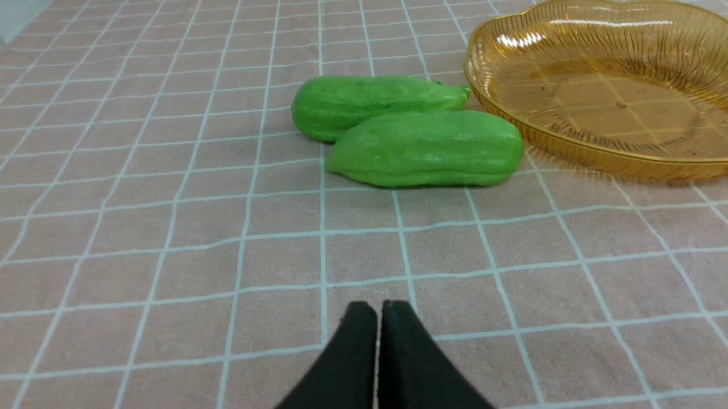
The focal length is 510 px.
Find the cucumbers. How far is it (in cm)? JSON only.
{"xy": [376, 103], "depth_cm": 35.4}
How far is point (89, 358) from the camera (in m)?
0.254
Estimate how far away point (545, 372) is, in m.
0.240
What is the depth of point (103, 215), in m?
0.330
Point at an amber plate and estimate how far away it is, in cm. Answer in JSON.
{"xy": [569, 145], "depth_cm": 31.8}
